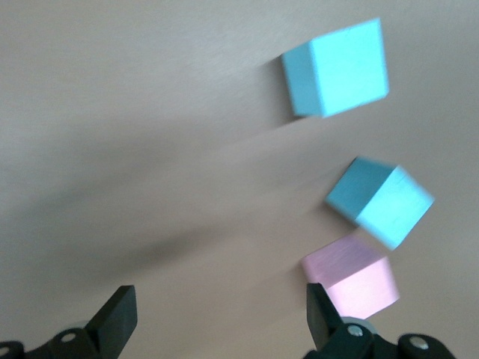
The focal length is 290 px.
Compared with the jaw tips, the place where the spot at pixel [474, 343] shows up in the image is lower.
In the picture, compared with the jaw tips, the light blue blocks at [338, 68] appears higher.
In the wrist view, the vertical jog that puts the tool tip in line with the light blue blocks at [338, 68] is 13.9 centimeters up.
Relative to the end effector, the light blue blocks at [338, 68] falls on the right.
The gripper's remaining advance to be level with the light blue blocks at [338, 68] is 7.5 centimeters.
